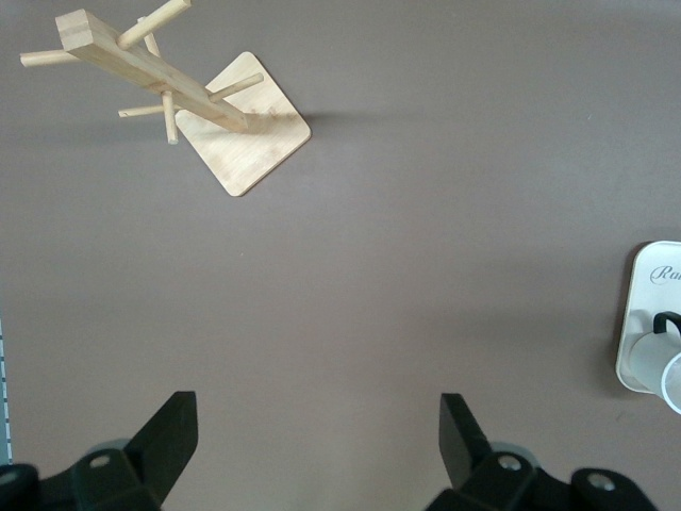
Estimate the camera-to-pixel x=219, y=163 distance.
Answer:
~639 mm.
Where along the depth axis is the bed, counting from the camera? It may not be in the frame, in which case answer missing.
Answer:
missing
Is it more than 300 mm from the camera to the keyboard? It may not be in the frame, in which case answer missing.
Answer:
missing
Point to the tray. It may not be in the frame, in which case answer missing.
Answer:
x=649, y=309
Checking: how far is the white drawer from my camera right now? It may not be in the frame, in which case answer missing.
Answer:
missing
